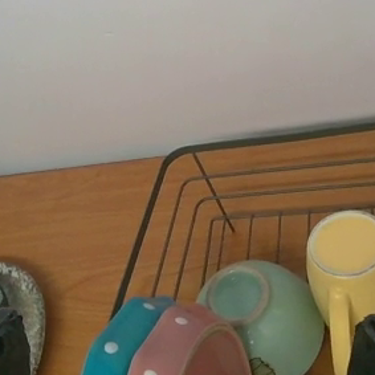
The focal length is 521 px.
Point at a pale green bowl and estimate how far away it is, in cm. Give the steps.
Location: (271, 322)
Edge pixels: (234, 264), (304, 373)
Apparent size = √((304 - 234)² + (373 - 264)²) = 130 px
Physical size ≈ 10.2 cm
Depth = focal length × physical size / apparent size = 521 × 10.2 / 130 = 40.9 cm
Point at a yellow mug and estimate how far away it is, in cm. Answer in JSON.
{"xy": [363, 269], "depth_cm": 34.9}
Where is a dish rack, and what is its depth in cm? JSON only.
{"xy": [290, 135], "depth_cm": 63.2}
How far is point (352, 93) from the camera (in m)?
0.576
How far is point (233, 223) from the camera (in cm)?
58.1
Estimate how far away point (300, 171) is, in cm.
59.8
